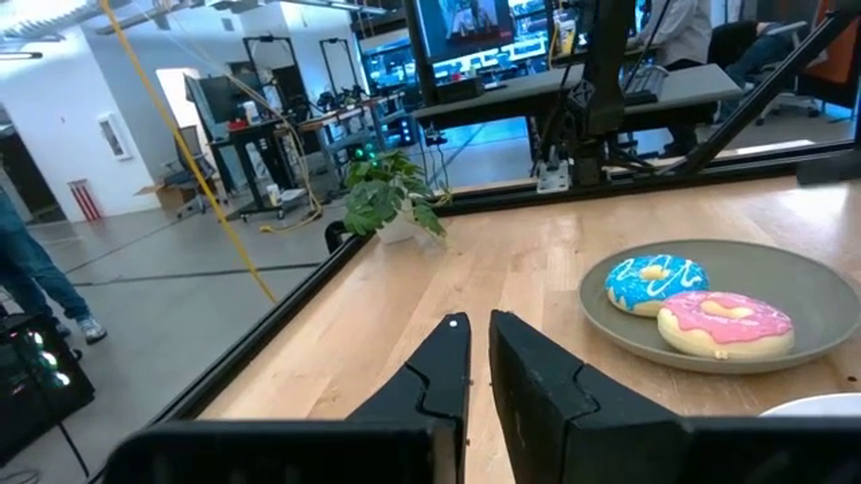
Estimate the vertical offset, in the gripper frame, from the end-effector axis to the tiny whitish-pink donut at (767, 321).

Down by 9.2 cm

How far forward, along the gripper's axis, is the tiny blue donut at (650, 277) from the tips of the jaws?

25.7 cm

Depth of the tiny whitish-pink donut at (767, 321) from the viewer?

29.1 cm

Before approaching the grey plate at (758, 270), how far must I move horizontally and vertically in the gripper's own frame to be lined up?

Right by 28.7 cm, then down by 10.1 cm

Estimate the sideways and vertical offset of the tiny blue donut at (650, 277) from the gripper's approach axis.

Right by 18.1 cm, then down by 10.2 cm

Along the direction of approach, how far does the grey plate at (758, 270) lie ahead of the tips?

26.9 cm

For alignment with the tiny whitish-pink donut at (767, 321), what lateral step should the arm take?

Right by 21.5 cm

